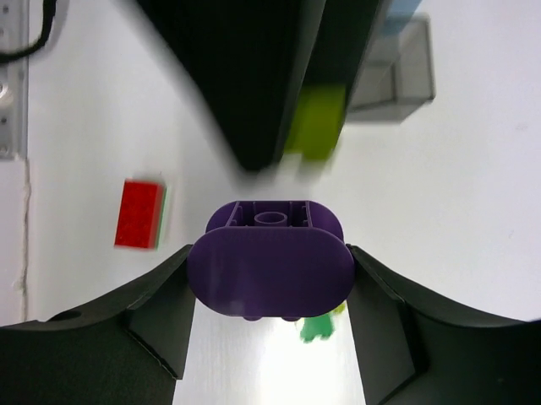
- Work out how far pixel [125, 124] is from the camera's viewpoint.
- 34.3 centimeters.
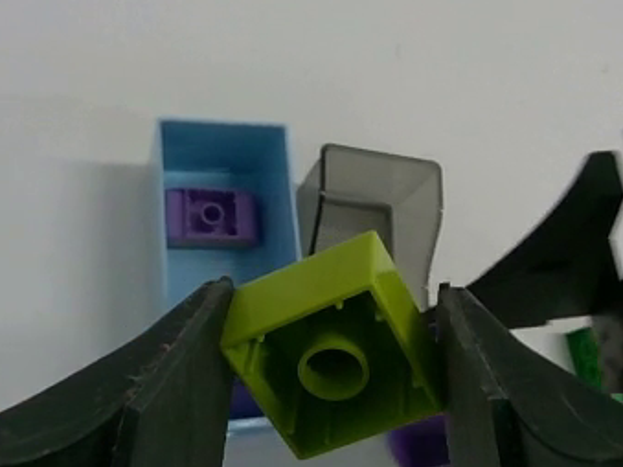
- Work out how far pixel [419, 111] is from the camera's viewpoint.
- 54.0 centimeters.
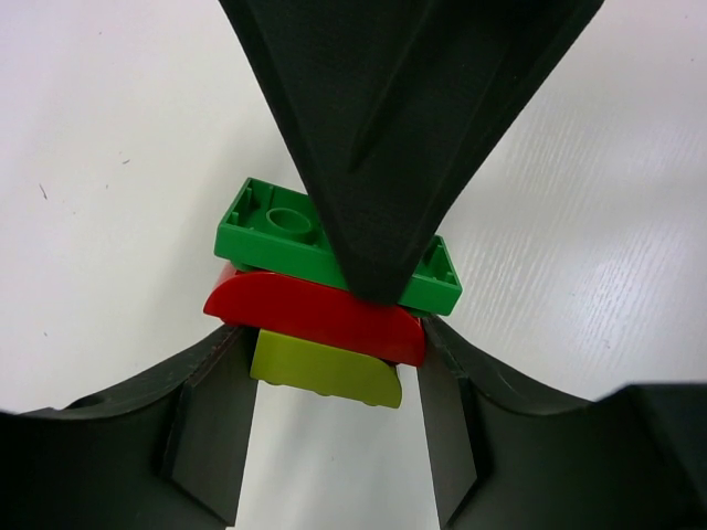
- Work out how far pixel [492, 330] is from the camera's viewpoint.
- 28.8 centimeters.
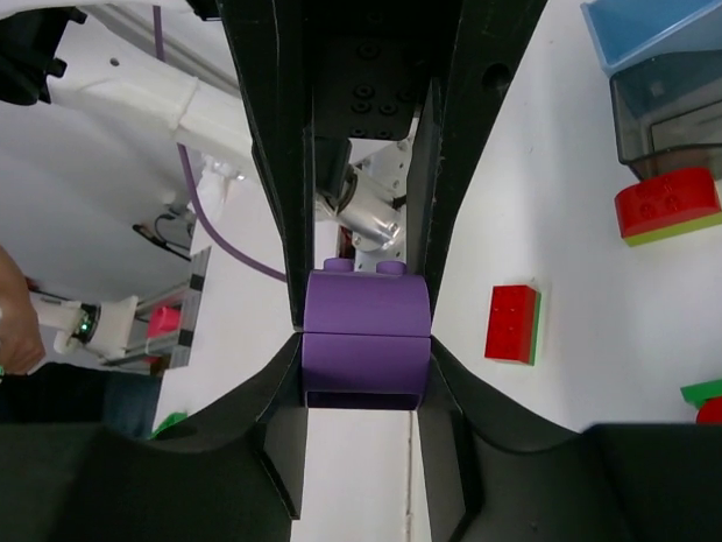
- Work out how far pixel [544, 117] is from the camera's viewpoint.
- 44.9 centimeters.
